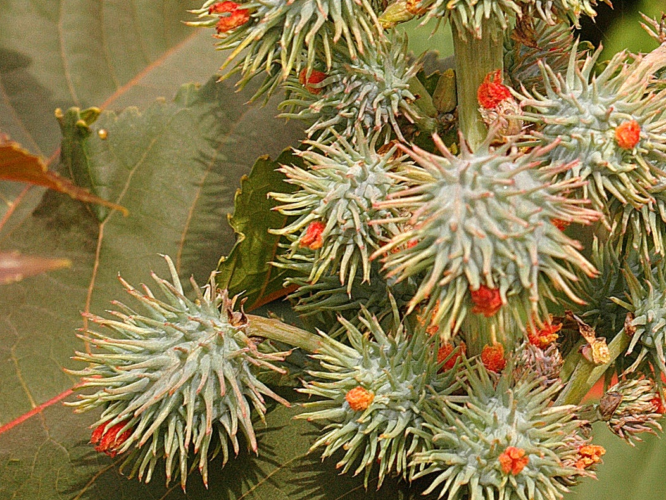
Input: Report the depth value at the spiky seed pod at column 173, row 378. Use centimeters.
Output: Approx. 23.9cm.
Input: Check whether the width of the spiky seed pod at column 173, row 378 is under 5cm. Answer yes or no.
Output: Yes.
